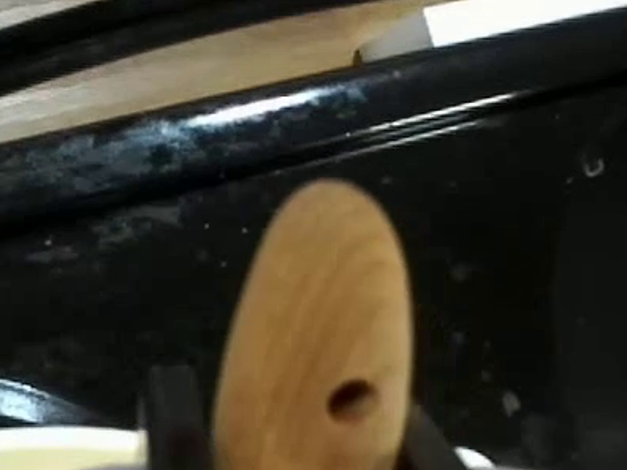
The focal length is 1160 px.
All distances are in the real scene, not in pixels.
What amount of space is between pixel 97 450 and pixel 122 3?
11.01 inches

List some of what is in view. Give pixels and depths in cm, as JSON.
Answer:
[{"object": "handle", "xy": [314, 344], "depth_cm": 14.4}]

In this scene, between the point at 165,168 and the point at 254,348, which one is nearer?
the point at 254,348

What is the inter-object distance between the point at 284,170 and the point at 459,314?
0.264ft

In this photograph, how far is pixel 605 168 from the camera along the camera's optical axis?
0.45 m

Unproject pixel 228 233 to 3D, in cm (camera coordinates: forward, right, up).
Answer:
(36.9, -2.7, 0.1)

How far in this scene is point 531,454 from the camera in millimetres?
417

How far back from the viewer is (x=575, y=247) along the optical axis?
0.44 meters

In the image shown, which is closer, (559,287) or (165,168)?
(165,168)

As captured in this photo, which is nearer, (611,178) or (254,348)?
(254,348)

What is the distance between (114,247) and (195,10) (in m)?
0.14

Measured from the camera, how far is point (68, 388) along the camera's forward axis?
0.34 m

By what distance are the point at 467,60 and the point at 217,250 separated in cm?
11.4

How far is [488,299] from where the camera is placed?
0.42m

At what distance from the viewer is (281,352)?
14.5cm

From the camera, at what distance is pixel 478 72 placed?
0.42 metres

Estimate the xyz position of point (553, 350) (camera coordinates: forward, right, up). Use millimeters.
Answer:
(427, 81, -41)

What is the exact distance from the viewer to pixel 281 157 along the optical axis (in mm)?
376
